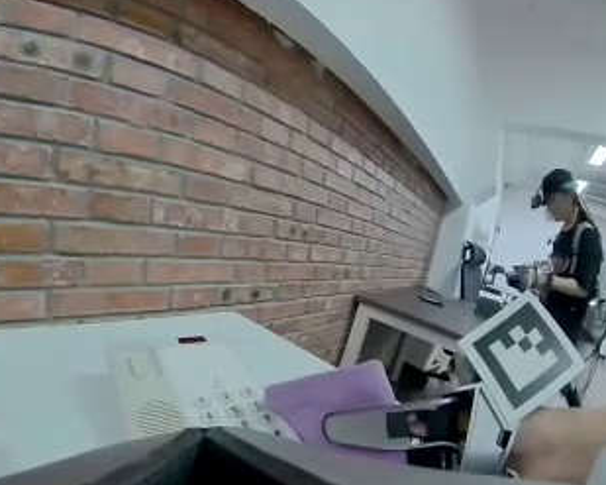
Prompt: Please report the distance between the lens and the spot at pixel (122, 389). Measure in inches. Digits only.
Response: 8.6

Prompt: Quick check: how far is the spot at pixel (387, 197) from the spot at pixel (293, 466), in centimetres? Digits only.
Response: 141.5

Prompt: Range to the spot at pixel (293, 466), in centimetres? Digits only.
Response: 7.3

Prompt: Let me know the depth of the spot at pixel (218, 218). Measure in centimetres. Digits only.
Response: 64.0

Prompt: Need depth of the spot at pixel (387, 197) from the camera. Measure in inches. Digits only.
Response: 55.5

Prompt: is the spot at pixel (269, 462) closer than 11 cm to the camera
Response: Yep

